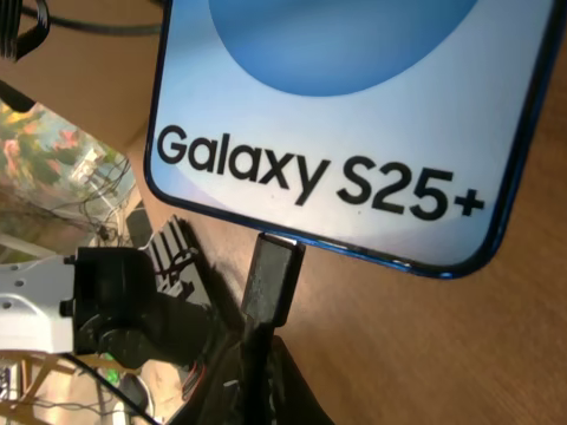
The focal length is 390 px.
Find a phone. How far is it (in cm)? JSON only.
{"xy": [346, 108], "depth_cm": 6.9}
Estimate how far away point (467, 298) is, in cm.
27.9
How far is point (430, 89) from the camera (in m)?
0.06
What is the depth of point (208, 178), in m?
0.08
